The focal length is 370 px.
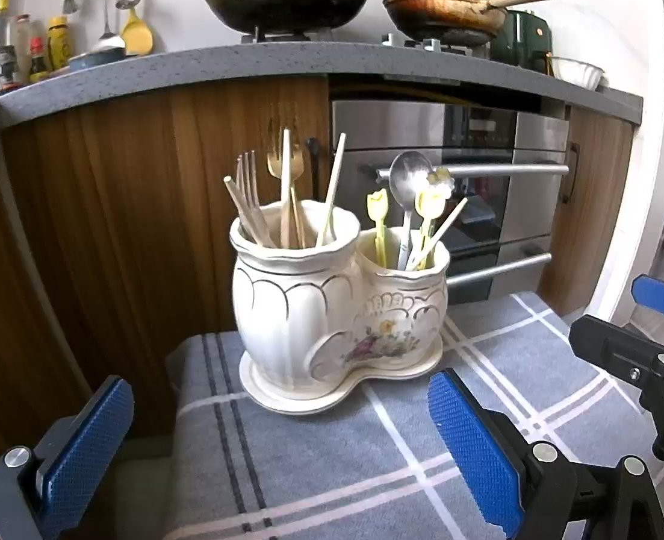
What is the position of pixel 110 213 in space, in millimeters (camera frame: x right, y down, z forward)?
(-301, -79, 439)

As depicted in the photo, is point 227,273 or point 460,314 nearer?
point 460,314

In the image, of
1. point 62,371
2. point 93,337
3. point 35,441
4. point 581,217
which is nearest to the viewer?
point 35,441

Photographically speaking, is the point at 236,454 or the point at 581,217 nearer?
the point at 236,454

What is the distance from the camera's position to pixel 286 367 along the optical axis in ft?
0.825

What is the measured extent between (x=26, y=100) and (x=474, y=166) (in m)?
0.672

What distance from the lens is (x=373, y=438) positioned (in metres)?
0.273

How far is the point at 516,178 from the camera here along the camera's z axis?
0.690 meters

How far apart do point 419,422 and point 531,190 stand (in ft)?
2.109

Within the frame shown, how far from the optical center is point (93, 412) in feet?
0.250

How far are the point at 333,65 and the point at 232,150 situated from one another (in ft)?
0.588

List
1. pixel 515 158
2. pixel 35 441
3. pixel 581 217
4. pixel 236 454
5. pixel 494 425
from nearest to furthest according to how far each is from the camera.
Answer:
pixel 494 425
pixel 236 454
pixel 35 441
pixel 515 158
pixel 581 217

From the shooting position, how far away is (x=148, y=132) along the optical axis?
41.2cm

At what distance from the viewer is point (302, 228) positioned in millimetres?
275

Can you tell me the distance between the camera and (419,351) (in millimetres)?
298

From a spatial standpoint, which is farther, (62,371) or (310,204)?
(62,371)

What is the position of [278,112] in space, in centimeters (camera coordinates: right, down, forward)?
(-6.8, -21.4, 46.8)

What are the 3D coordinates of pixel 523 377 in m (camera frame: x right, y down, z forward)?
(0.194, 0.105, 0.326)

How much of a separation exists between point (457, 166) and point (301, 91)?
278 millimetres

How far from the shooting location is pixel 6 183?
346 millimetres

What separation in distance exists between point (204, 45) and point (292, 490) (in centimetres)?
101.4

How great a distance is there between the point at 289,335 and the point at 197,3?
97.2 cm

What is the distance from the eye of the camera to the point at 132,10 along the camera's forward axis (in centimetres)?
67.5
